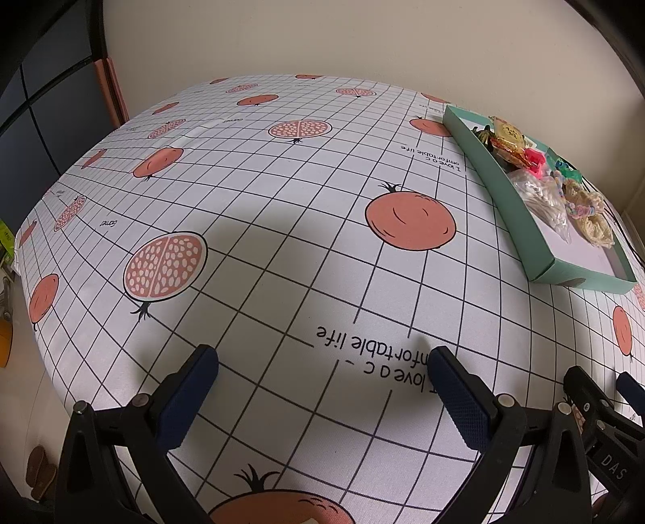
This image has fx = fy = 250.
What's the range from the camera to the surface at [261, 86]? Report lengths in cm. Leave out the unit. 40.8
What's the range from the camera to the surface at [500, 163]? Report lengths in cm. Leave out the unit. 20.3
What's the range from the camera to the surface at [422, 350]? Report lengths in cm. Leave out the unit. 11.5
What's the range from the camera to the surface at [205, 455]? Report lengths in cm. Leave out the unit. 8.5
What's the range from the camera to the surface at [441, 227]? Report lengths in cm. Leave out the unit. 16.3
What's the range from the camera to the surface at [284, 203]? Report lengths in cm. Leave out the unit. 17.5
